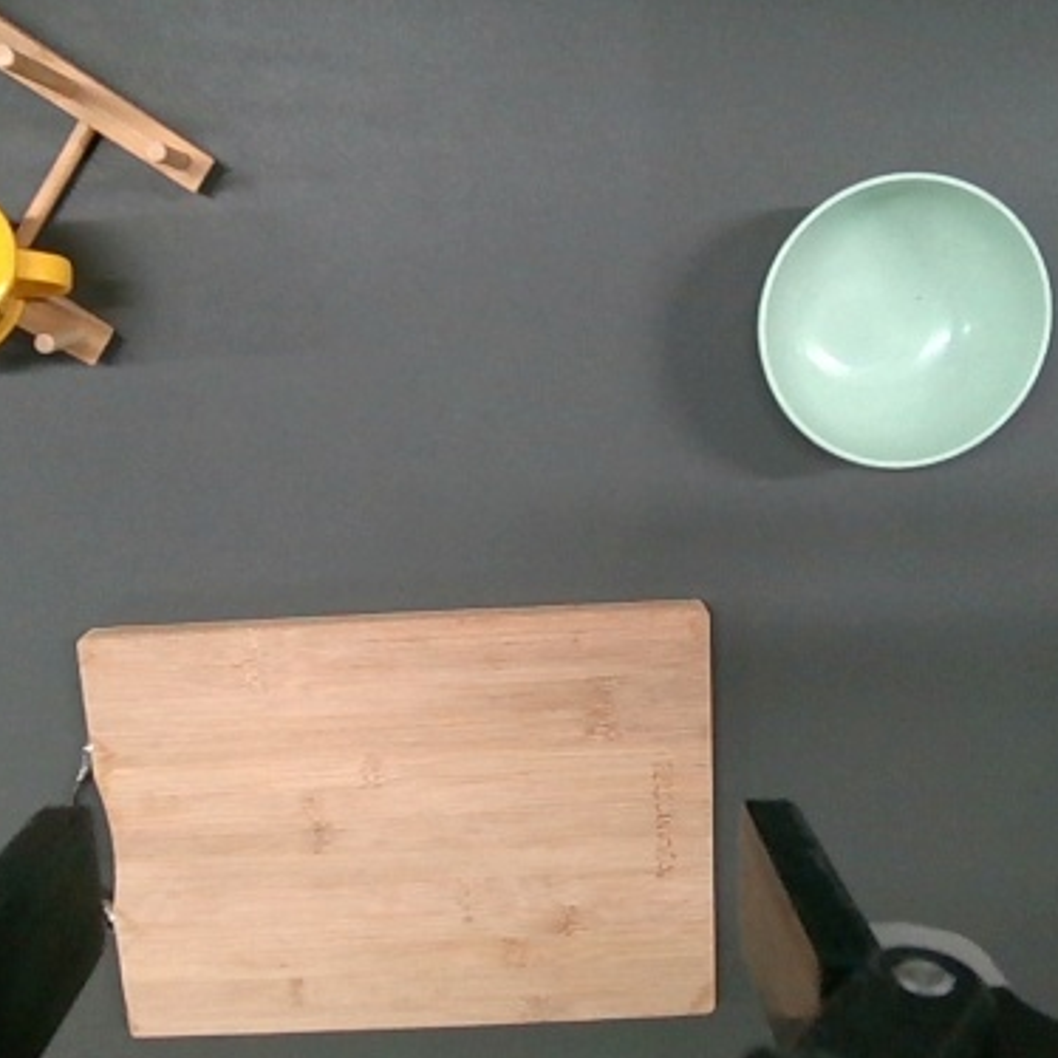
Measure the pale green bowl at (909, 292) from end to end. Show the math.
True size ≈ 13.5 cm
Opposite edges: (798, 427), (1012, 213)
Apparent size = sqrt((1012 - 798)^2 + (427 - 213)^2) = 303 px
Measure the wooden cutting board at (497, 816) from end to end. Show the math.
True size ≈ 32.2 cm
Opposite edges: (114, 834), (710, 807)
Apparent size = sqrt((710 - 114)^2 + (834 - 807)^2) = 597 px
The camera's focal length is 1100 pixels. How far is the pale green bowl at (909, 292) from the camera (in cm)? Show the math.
Depth = focal length * true size / apparent size = 1100 * 13.5 / 303 = 49.0 cm
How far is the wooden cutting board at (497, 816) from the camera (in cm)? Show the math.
Depth = focal length * true size / apparent size = 1100 * 32.2 / 597 = 59.3 cm
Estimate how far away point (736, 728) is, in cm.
59.2
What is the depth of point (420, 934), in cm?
60.0
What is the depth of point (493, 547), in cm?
57.4
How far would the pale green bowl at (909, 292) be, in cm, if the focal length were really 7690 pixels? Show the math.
Depth = focal length * true size / apparent size = 7690 * 13.5 / 303 = 342.6 cm
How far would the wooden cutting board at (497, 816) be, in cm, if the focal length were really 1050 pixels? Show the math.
Depth = focal length * true size / apparent size = 1050 * 32.2 / 597 = 56.6 cm
